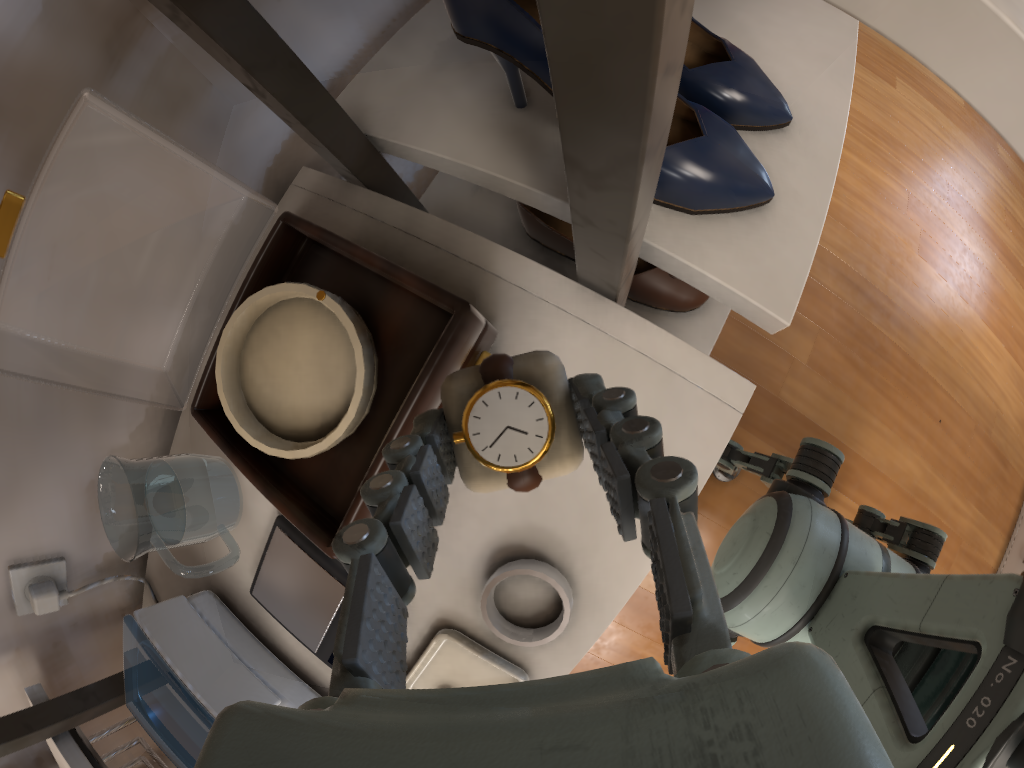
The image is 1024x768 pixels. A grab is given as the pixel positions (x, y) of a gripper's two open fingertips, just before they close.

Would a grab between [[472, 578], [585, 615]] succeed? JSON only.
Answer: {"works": true}

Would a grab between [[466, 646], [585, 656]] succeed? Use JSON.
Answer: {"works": false, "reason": "misses"}

